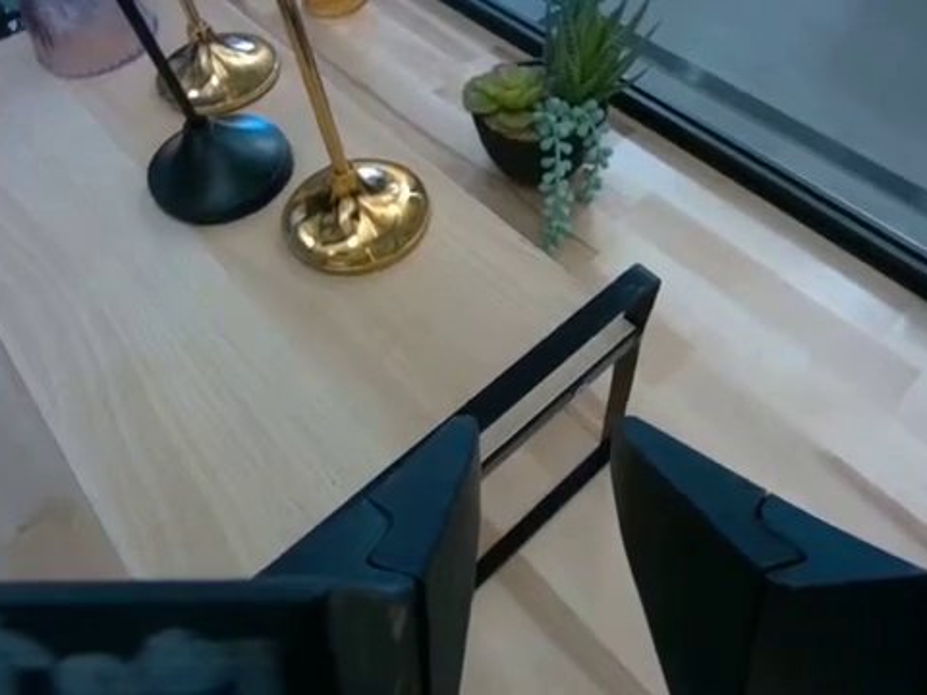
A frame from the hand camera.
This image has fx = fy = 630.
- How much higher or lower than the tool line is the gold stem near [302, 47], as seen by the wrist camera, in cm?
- 7.6 centimeters up
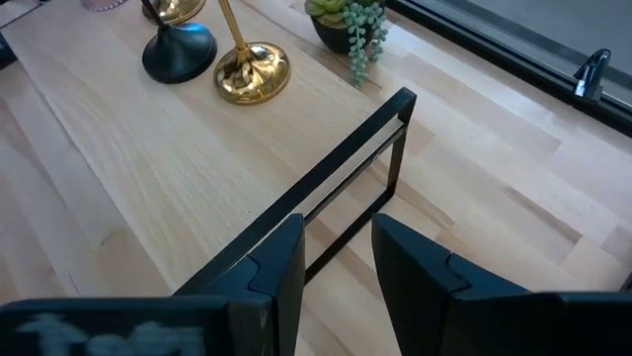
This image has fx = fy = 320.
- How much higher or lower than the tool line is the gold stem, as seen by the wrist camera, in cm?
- 7.7 centimeters up
